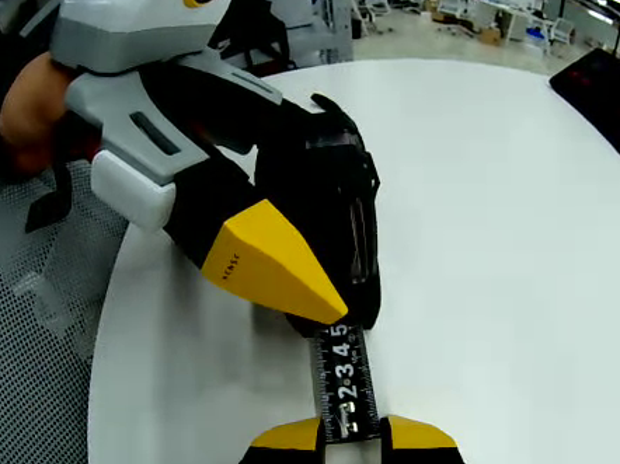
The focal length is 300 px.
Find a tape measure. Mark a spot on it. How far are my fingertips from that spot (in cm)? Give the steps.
Where the fingertips would meet: at (363, 405), depth ≈ 12.5 cm
Tape measure: at (345, 397), depth ≈ 11.8 cm
Forward = object depth − fingertip depth = 11.8 − 12.5 = -0.7 cm
Right of the fingertips ≈ -0.8 cm
Down from the fingertips ≈ -0.8 cm
Total distance = √(forward² + right² + down²) = √((-0.7)² + (-0.8)² + (-0.8)²) = 1.3 cm
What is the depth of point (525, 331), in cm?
13.9
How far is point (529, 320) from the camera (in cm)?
14.2
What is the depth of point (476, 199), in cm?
19.6
